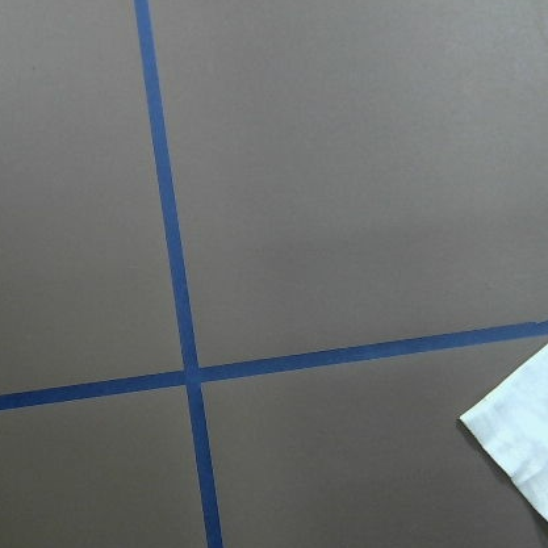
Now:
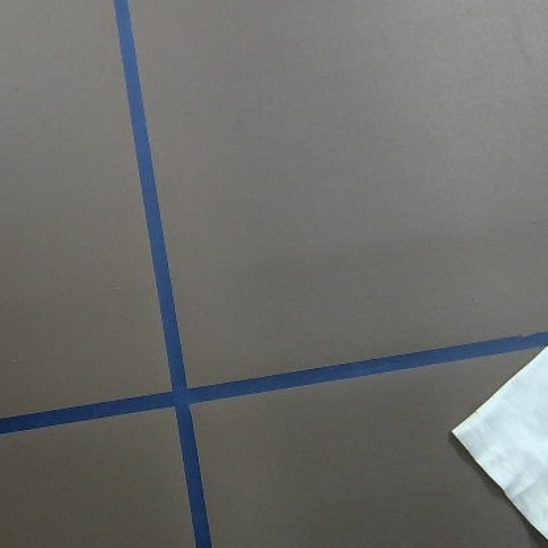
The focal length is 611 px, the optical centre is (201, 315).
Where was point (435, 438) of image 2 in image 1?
[444, 423]
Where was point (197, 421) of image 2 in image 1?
[208, 400]
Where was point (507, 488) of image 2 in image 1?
[514, 475]
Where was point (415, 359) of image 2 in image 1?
[426, 344]
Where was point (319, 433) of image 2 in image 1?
[328, 414]
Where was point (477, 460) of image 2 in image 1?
[485, 447]
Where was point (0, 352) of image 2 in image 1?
[14, 329]
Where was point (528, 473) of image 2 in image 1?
[536, 461]
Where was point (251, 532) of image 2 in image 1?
[258, 511]
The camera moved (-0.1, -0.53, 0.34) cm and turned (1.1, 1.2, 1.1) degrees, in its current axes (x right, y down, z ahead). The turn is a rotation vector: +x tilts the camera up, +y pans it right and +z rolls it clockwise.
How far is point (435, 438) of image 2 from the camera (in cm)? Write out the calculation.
In image 1: (444, 423)
Lens distortion: small
With the camera's turn undone = (444, 423) rotated by (-1.1, -1.2, -1.1) degrees = (432, 430)
Disparity in y = 430 - 438 = -8 px, too small to triangulate
Depth ≈ 40.1 cm
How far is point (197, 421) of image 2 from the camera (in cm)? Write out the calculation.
In image 1: (208, 400)
Lens distortion: small
With the camera's turn undone = (208, 400) rotated by (-1.1, -1.2, -1.1) degrees = (197, 412)
Disparity in y = 412 - 421 = -9 px, too small to triangulate
Depth ≈ 40.2 cm
